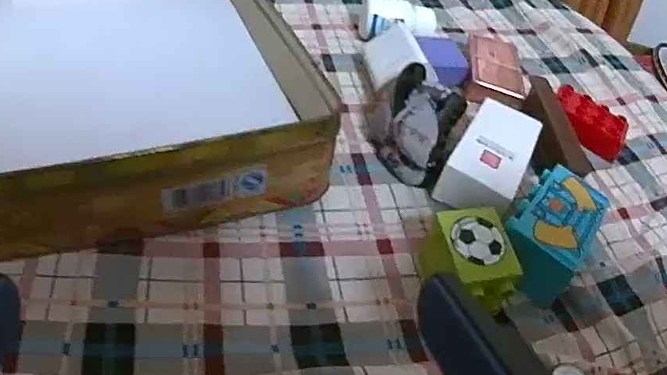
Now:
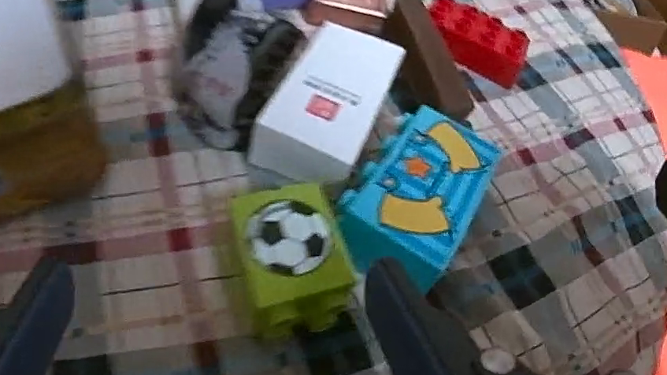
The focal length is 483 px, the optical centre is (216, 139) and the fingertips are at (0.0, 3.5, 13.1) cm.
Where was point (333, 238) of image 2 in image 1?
[506, 244]
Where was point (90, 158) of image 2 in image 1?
[325, 177]
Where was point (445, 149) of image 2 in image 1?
[573, 194]
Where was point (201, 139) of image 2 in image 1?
[396, 175]
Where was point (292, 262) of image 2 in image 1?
[482, 257]
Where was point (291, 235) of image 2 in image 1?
[480, 239]
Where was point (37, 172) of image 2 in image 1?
[290, 180]
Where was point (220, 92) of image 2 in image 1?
[419, 140]
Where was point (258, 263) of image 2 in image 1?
[460, 255]
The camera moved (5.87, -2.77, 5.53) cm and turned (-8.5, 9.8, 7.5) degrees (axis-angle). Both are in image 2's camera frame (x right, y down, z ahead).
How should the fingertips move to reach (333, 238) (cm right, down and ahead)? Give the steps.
Same point in image 1: (506, 244)
Lens distortion: too large to triangulate
Depth by eye ≈ 14.2 cm
Right of the camera ≈ 3.6 cm
Down from the camera ≈ 3.0 cm
Offset = (right, down, depth) - fingertips = (3.6, 3.0, 14.2) - (0.0, 3.5, 13.1) = (3.6, -0.5, 1.1) cm
Between the fingers? maybe
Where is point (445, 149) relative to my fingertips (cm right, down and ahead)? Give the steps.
Same point in image 1: (573, 194)
Lens distortion: large, but it has little effect on this depth
With the camera's turn undone = (573, 194) rotated by (8.5, -9.8, -7.5) degrees = (458, 83)
Disparity in y = 83 - 149 = -66 px
Pixels from centre = 83 - 139 = -56 px
Depth = (focal length · move down - pixels from centre · move ahead) / disparity = (483 · (-2.77) - (-56) · 5.53) / (-66) = (-1337.91 - (-309.68)) / (-66) = -1028.23 / (-66) = 15.6 cm
Right of the camera ≈ 8.0 cm
Down from the camera ≈ 0.4 cm
Offset = (right, down, depth) - fingertips = (8.0, 0.4, 15.6) - (0.0, 3.5, 13.1) = (8.0, -3.1, 2.5) cm
Between the fingers? no
